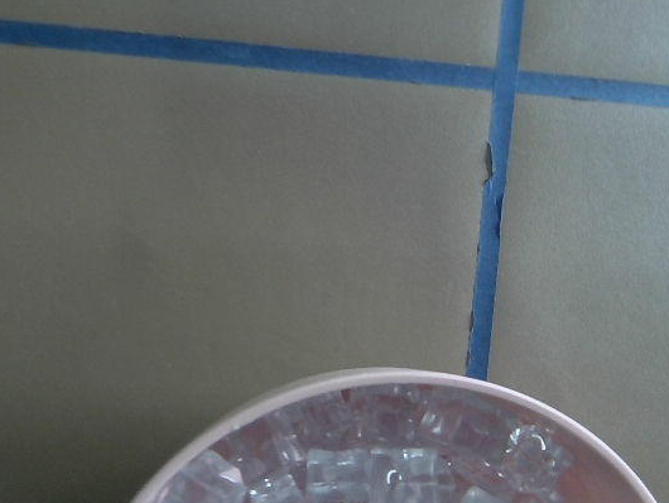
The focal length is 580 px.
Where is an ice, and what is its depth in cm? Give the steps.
Location: (336, 472)
Endpoints: (307, 486), (369, 486)
Size in pixels = 369 - 307 = 62 px
Real size ≈ 2.3 cm
Distance = focal length × real size / size in pixels = 580 × 2.3 / 62 = 21.5 cm
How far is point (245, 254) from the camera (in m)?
0.267
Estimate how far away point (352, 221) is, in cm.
26.9
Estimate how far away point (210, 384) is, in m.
0.269
